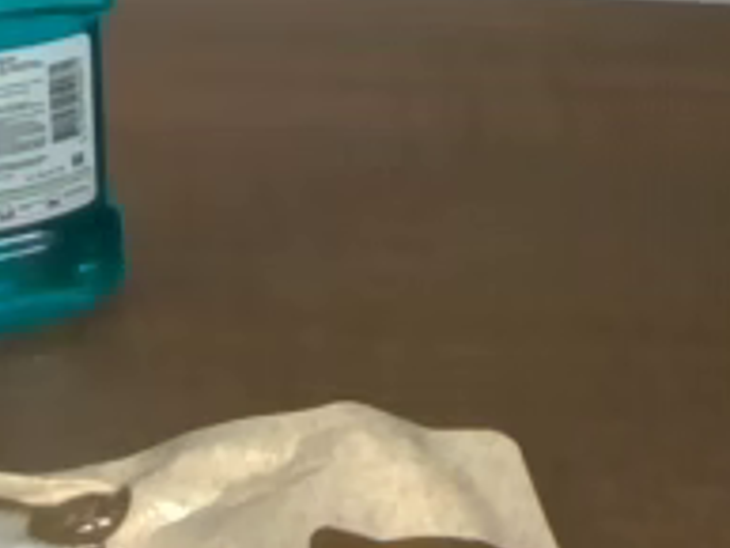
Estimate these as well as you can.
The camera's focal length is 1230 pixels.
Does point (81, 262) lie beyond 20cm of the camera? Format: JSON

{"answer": true}

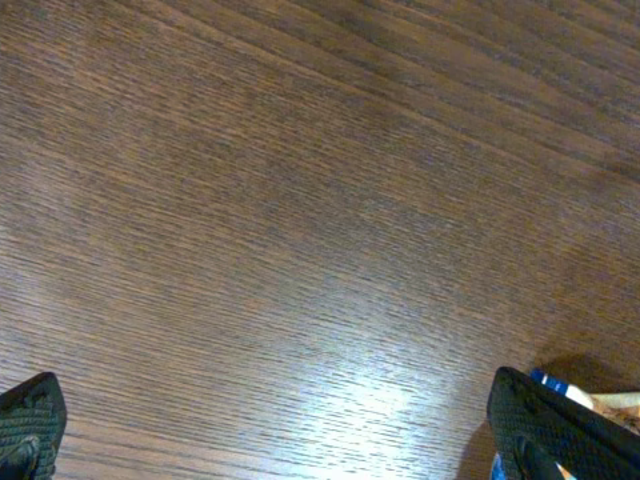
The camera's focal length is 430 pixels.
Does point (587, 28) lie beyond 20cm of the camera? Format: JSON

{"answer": false}

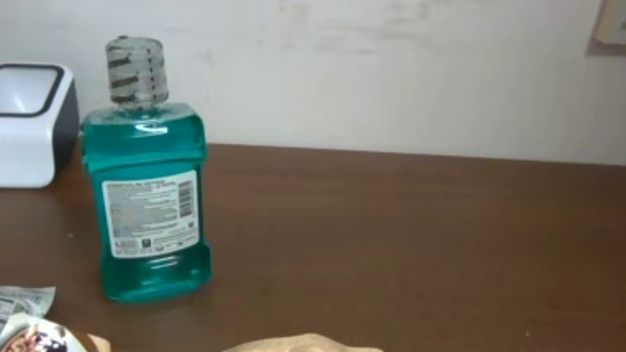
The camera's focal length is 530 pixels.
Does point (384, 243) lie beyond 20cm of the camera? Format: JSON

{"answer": true}

